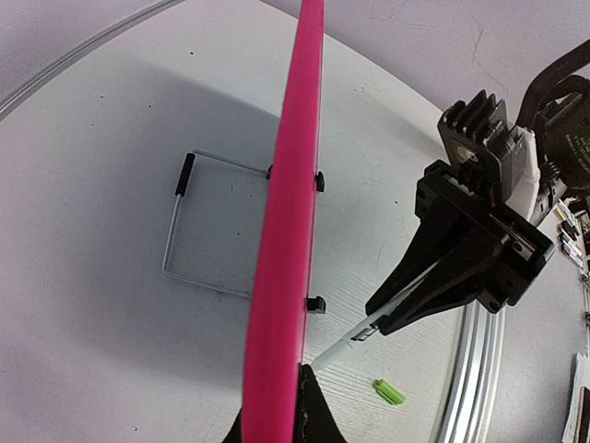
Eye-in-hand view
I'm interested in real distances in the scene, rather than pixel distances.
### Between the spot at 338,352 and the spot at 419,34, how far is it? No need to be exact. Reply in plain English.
Straight-line distance, the spot at 419,34 to the spot at 338,352: 68 centimetres.

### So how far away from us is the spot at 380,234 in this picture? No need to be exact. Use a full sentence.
Seen from the camera, the spot at 380,234 lies at a depth of 41 centimetres.

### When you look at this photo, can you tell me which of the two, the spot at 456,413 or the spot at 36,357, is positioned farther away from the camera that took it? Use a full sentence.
Of the spot at 456,413 and the spot at 36,357, the one sitting further away is the spot at 456,413.

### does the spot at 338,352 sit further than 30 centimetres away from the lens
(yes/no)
No

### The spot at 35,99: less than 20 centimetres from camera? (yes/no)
No

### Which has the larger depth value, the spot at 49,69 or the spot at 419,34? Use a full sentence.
Looking at the spot at 49,69 and the spot at 419,34, the one further back is the spot at 419,34.

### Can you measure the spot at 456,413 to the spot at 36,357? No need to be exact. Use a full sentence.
The Euclidean distance from the spot at 456,413 to the spot at 36,357 measures 49 centimetres.

